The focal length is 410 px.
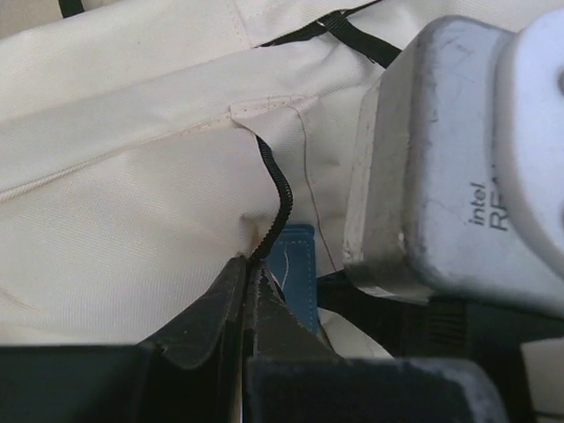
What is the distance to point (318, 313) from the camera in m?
0.23

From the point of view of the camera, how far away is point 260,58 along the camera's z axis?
0.22 m

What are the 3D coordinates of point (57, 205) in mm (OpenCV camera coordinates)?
(-115, -3, 205)

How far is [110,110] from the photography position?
206 millimetres

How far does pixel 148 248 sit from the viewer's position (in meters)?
0.21

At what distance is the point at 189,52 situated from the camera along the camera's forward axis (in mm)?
216

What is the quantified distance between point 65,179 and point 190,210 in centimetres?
6.5

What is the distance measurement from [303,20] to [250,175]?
8.8cm

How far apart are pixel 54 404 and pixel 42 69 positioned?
0.22 meters

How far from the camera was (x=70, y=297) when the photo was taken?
0.21 metres

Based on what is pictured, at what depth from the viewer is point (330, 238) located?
0.752ft

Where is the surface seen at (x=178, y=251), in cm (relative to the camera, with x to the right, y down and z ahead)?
(-5.5, 2.1, 21.6)

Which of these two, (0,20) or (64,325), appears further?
(0,20)

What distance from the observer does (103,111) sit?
0.21 meters

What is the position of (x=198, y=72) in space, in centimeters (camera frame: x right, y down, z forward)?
(-4.5, -7.4, 21.6)

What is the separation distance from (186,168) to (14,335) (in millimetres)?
127

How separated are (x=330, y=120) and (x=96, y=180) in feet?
0.41

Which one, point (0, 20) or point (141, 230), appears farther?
point (0, 20)

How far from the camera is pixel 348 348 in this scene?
8.93 inches

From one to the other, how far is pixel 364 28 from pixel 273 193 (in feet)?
0.33
